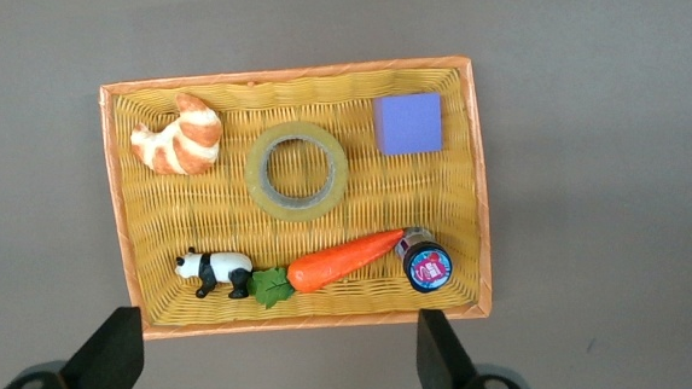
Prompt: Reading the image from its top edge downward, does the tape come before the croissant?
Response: no

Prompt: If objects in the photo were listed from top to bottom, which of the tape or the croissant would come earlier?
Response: the croissant

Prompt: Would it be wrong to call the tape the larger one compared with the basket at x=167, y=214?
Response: yes

